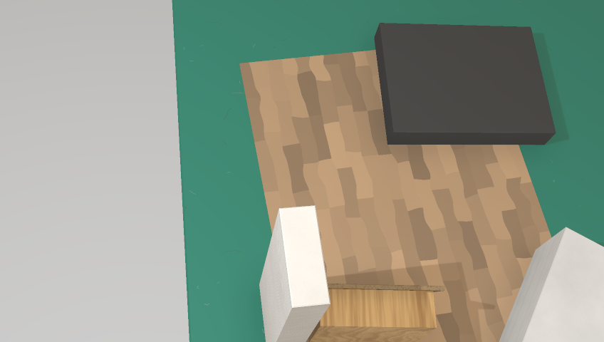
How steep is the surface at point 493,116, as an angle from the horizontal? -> 0°
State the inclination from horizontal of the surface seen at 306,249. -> 0°
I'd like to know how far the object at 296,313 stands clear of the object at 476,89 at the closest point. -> 20.9 cm
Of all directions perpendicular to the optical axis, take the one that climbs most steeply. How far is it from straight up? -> 64°
